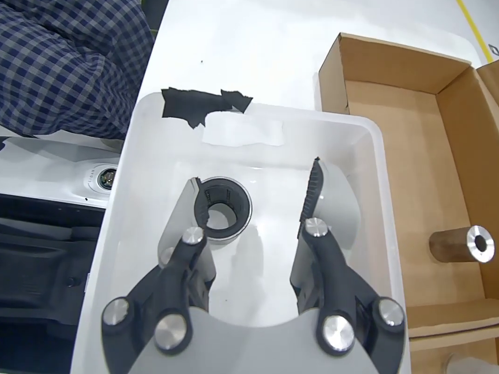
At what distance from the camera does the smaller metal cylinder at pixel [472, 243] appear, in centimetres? About 22.3 centimetres
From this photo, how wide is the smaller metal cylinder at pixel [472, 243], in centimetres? About 3.8 centimetres
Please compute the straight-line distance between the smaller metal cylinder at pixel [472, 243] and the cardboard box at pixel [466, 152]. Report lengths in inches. About 5.9 inches
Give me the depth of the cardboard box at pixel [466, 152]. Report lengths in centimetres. About 30.2 centimetres
